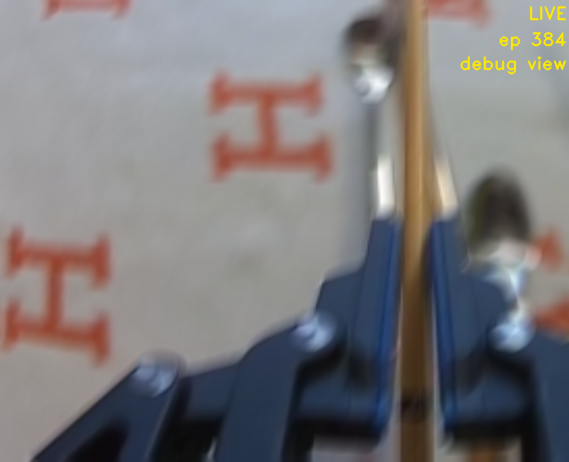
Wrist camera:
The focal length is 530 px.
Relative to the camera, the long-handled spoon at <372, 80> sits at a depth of 21 centimetres.
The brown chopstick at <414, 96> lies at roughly 14 centimetres from the camera.
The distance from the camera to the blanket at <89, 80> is 21 centimetres.
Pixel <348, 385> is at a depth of 8 centimetres.
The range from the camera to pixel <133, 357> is 18 centimetres.
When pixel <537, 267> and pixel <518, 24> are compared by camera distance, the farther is pixel <518, 24>.
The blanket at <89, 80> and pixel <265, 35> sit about 8 centimetres from each other.
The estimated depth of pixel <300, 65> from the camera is 21 centimetres.
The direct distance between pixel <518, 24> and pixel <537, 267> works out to 12 centimetres.
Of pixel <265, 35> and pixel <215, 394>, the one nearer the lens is pixel <215, 394>.
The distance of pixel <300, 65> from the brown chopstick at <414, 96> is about 9 centimetres.
